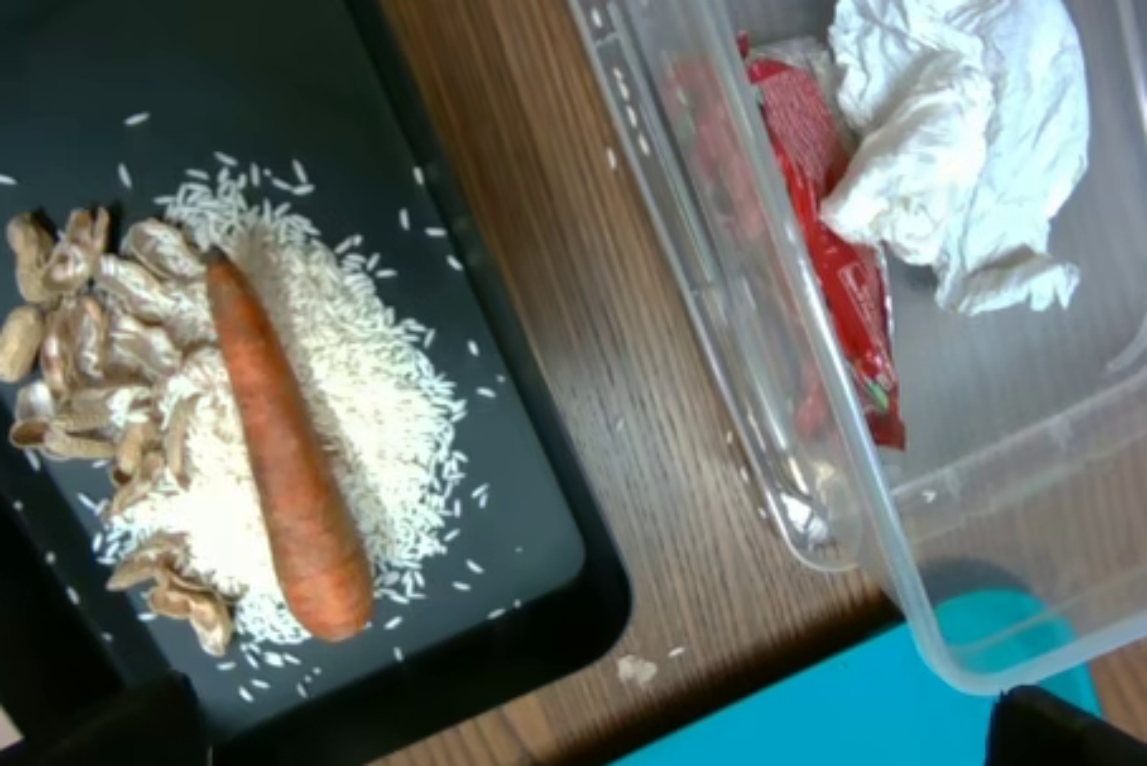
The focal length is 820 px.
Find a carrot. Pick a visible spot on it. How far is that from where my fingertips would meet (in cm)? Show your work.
Where the fingertips would meet: at (591, 719), depth ≈ 9.5 cm
Carrot: at (324, 572), depth ≈ 25.7 cm
Ahead = object depth − fingertip depth = 25.7 − 9.5 = 16.2 cm
Right of the fingertips ≈ -8.5 cm
Down from the fingertips ≈ 1.1 cm
Distance = √(ahead² + right² + down²) = √(16.2² + (-8.5)² + 1.1²) = 18.3 cm
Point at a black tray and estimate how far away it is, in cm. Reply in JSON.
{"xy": [261, 69], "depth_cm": 24.6}
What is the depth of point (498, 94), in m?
0.260
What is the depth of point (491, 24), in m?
0.254
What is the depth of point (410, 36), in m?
0.252
